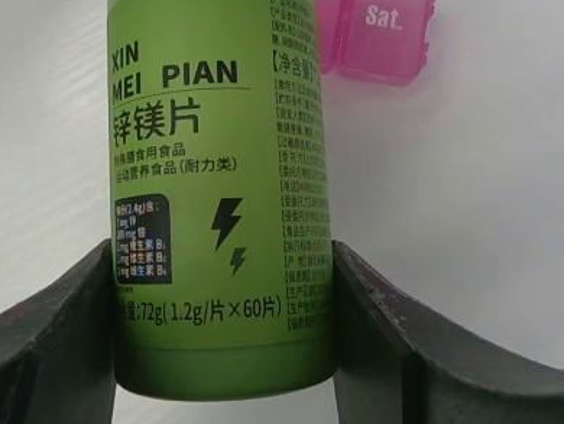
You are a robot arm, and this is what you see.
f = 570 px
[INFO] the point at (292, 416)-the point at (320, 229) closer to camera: the point at (320, 229)
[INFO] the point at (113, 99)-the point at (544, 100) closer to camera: the point at (113, 99)
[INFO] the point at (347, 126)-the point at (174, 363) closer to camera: the point at (174, 363)
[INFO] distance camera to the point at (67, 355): 9.1 cm
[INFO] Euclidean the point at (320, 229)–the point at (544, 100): 13.3 cm
